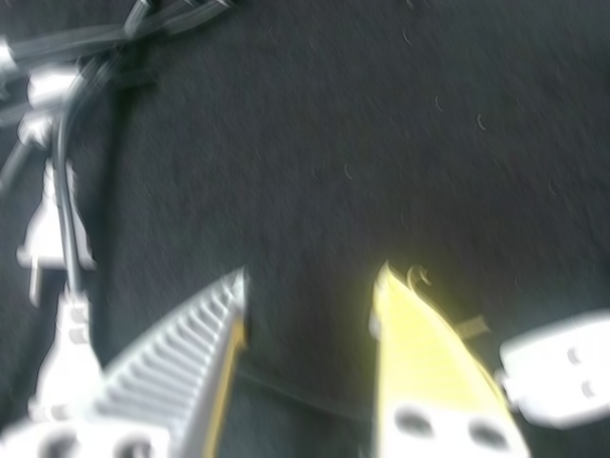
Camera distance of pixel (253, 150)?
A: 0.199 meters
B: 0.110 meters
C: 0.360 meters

A

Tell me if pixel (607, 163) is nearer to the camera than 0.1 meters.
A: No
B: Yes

A

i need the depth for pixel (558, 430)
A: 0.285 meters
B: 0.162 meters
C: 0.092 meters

B

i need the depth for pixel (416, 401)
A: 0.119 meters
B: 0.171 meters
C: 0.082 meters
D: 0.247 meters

C

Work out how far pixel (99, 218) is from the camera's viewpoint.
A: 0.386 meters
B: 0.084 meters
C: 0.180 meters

C

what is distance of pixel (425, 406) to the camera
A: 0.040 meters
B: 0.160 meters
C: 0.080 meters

C

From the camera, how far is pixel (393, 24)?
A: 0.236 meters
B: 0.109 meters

A

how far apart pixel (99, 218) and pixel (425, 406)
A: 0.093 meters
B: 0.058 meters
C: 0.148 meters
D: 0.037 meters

C

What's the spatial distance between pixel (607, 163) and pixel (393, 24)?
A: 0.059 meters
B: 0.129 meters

B

